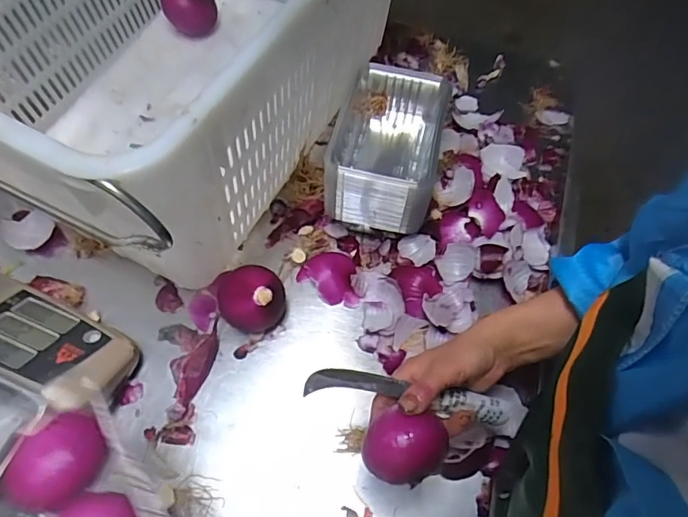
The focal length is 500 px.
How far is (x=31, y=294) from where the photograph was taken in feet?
1.91

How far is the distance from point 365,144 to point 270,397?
1.092 feet

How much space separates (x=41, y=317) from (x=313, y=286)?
313 mm

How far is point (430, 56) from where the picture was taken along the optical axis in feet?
2.60

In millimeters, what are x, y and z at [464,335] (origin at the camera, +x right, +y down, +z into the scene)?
(113, 72, 464)

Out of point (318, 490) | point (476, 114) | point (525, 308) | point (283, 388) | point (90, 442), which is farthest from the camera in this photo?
point (476, 114)

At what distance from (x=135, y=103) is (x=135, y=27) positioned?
10.9 cm

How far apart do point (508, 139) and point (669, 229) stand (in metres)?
0.42

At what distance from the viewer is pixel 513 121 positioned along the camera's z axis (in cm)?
71.4

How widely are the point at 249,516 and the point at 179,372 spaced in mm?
169

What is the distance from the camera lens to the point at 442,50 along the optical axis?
771 millimetres

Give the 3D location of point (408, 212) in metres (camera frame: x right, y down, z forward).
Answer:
(0.075, -0.053, 0.577)

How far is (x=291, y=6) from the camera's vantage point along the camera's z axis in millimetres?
849

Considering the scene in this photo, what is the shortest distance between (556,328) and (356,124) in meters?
0.34

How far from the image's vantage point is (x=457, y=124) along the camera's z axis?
715 mm

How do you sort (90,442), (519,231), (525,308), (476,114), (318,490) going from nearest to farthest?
(90,442), (525,308), (318,490), (519,231), (476,114)

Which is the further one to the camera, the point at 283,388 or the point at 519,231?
the point at 519,231

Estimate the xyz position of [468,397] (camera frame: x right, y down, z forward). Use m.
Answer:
(0.118, 0.131, 0.469)

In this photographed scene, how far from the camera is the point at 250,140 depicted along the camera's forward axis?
1.634ft

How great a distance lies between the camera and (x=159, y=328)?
612mm

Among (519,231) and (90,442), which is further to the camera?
(519,231)

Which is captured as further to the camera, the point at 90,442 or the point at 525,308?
the point at 525,308

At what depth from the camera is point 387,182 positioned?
541 millimetres
